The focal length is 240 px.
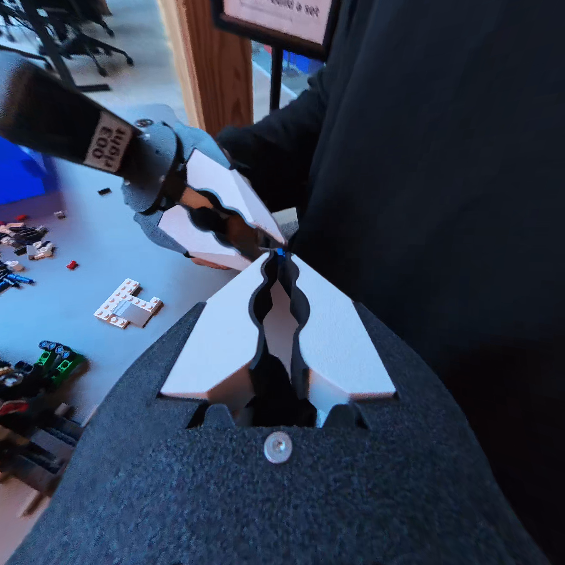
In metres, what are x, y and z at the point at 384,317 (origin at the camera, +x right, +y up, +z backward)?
(0.100, -0.035, -0.231)

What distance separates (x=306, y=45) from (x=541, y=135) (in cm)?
51.3

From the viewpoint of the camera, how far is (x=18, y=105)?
125 millimetres

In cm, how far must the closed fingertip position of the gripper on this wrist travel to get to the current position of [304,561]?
13.0

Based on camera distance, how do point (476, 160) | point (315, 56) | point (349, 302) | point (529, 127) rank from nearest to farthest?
point (349, 302)
point (529, 127)
point (476, 160)
point (315, 56)

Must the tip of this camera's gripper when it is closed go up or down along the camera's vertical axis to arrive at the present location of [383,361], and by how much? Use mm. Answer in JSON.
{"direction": "down", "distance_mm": 39}

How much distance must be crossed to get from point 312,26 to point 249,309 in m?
0.59

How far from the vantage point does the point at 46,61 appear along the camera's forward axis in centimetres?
219.7

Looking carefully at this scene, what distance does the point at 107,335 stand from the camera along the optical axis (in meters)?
0.23

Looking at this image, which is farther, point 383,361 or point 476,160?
point 476,160

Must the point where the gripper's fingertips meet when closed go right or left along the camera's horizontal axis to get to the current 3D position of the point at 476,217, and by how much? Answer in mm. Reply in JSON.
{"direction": "right", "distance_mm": 119}

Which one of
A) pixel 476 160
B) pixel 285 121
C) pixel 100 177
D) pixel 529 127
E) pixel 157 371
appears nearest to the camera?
pixel 157 371

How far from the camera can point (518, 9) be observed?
0.11 m

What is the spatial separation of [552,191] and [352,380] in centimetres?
14.4

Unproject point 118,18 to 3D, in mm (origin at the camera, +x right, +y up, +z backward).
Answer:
(-2276, 3653, -3283)

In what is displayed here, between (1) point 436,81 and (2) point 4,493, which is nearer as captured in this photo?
(1) point 436,81

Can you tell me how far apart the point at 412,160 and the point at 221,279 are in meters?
0.21

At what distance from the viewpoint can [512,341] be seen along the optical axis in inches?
5.71

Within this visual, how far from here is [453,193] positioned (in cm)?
15.3

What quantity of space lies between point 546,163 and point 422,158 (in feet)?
0.21

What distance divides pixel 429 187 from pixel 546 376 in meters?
0.13

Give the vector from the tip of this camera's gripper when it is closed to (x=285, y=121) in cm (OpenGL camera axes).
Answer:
(0.4, 19.8, -16.0)

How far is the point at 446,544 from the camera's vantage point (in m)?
0.04

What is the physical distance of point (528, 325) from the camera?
137 mm

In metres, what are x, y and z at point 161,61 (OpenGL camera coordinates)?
(-1.317, 2.419, -2.590)

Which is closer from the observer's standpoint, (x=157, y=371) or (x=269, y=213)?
(x=157, y=371)

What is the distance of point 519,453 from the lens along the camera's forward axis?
174mm
